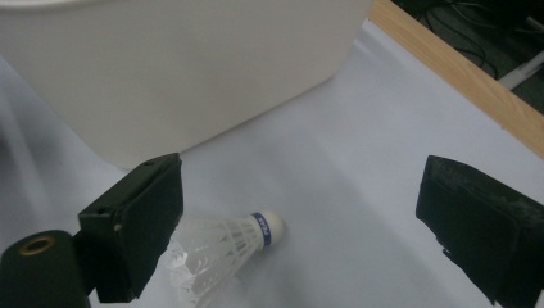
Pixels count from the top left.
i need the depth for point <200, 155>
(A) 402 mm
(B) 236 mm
(B)
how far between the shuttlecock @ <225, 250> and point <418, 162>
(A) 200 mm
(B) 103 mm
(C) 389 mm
(A)
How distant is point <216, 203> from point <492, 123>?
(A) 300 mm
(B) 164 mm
(A)
